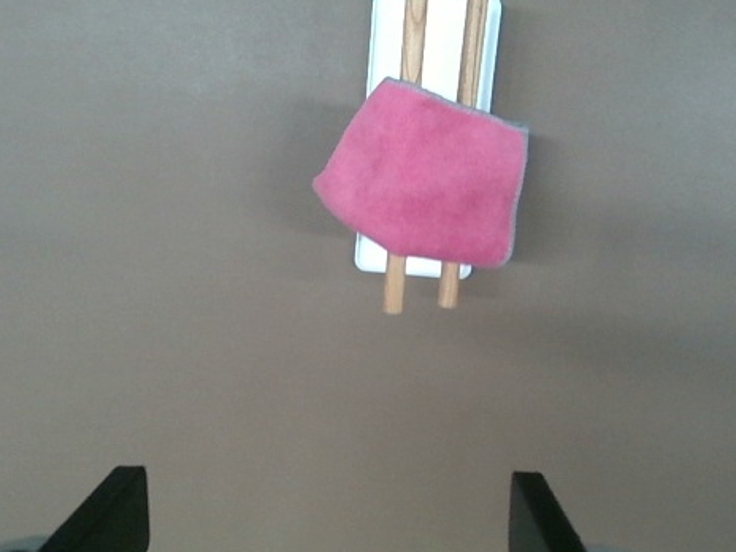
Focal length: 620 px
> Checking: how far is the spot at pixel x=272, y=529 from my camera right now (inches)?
25.7
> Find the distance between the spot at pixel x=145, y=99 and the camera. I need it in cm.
54.9
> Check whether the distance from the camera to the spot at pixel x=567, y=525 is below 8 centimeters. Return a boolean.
false
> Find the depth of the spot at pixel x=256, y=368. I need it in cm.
60.8
